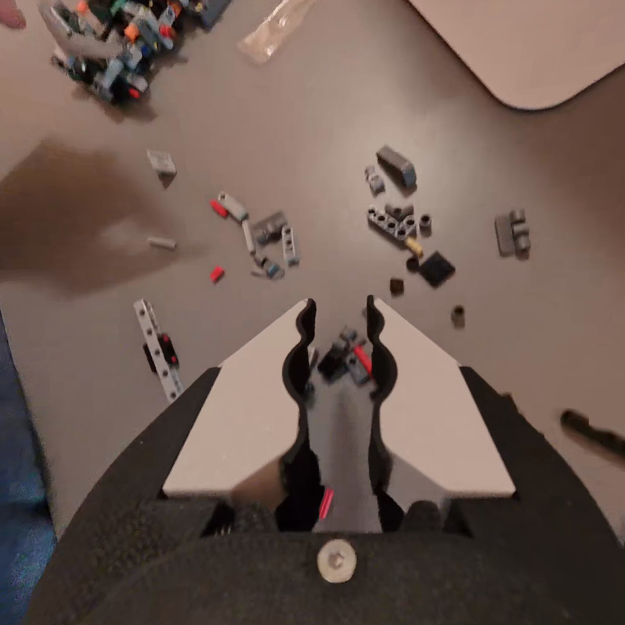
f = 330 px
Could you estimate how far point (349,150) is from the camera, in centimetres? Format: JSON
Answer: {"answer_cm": 23.0}
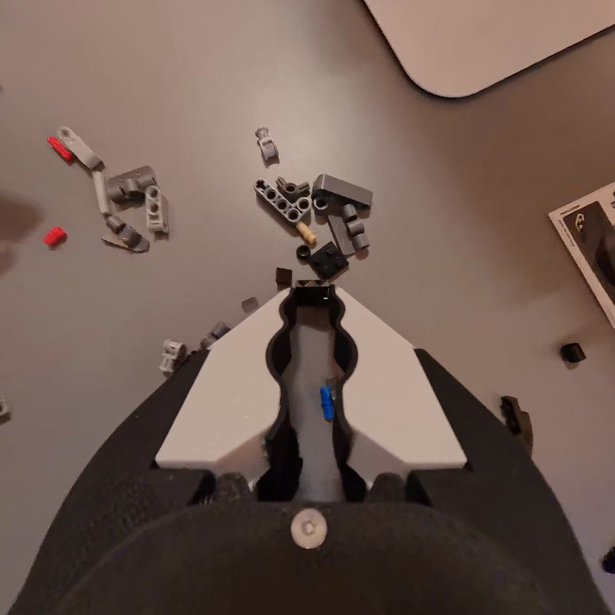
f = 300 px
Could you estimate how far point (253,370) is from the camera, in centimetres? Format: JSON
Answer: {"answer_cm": 8.6}
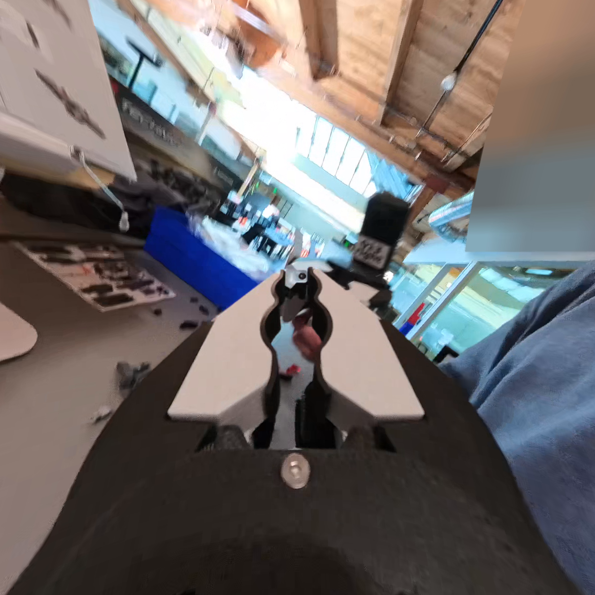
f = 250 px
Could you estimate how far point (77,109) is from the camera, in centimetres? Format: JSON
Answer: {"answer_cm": 22.1}
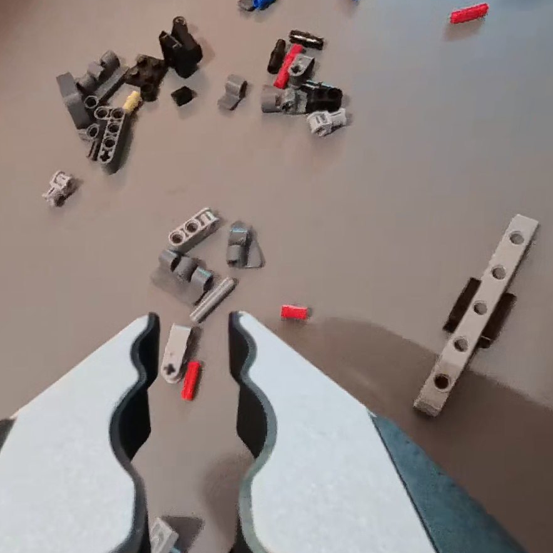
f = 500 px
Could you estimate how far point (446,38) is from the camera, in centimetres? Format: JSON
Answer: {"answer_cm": 26.8}
